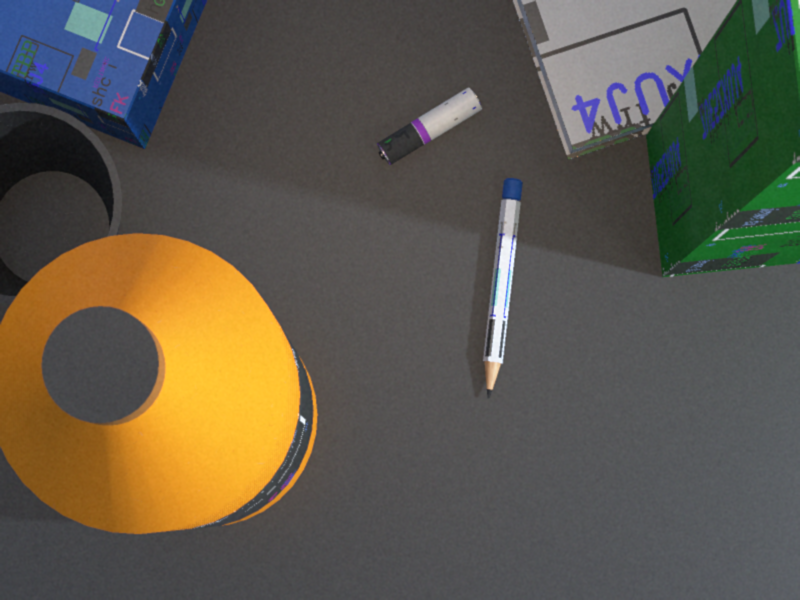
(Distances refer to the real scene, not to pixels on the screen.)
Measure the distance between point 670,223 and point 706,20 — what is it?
0.087 m

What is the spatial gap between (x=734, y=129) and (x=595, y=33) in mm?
191

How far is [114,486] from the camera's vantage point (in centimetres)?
58.9

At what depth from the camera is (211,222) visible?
856 mm

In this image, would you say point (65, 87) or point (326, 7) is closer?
point (65, 87)

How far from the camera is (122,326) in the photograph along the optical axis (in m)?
0.540

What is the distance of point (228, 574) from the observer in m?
0.843

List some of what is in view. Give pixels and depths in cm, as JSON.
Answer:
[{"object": "battery", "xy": [429, 126], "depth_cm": 85.0}, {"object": "pencil", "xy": [502, 279], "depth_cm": 84.7}]

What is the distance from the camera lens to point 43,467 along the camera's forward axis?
59.8cm

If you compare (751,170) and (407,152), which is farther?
(407,152)

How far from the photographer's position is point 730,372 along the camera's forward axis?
851 mm

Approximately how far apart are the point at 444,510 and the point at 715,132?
22.4cm

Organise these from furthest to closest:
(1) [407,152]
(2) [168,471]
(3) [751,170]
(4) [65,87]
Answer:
(1) [407,152]
(4) [65,87]
(3) [751,170]
(2) [168,471]

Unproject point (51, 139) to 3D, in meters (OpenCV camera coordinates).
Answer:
(-0.134, -0.062, 0.814)

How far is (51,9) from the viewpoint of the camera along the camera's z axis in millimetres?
799

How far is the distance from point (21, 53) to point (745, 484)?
0.331m

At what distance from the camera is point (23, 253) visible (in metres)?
0.851

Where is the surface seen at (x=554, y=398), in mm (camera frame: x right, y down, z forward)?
(62, 40, 850)
